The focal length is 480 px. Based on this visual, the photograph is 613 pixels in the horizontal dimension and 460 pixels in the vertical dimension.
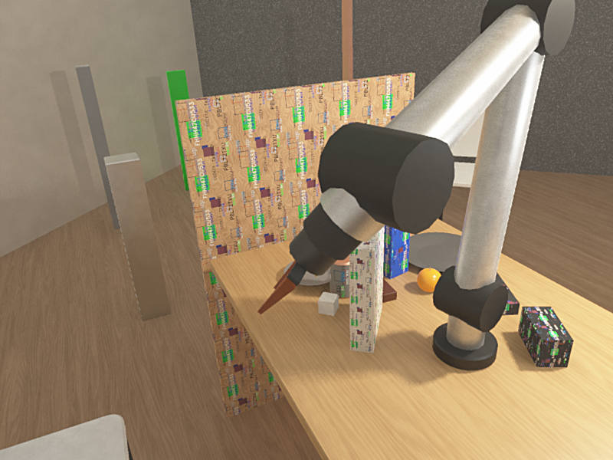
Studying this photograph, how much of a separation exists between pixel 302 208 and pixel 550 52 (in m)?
1.025

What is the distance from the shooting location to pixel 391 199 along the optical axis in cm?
48.3

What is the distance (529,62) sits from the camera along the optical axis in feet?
2.730

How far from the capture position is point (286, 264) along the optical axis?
4.918 ft

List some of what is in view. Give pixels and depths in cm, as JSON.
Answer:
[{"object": "block", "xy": [328, 303], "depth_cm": 122.7}, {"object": "box", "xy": [545, 336], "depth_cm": 101.2}]

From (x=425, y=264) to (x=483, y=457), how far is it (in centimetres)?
67.4

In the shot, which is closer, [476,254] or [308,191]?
[476,254]

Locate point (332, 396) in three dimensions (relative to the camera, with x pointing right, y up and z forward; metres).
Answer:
(0.053, -0.344, 0.985)

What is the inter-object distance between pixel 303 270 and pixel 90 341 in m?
2.211

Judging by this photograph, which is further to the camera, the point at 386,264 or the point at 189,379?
the point at 189,379

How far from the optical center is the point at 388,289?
4.247 ft

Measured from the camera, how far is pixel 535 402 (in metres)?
0.947

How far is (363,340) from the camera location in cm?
109.2

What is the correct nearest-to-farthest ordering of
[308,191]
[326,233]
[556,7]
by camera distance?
[326,233] → [556,7] → [308,191]

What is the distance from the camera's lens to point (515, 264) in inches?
56.29

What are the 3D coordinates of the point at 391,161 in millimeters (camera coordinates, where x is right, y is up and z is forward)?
(86, 70, 488)

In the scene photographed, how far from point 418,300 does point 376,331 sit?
199mm

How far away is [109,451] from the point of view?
4.136 ft
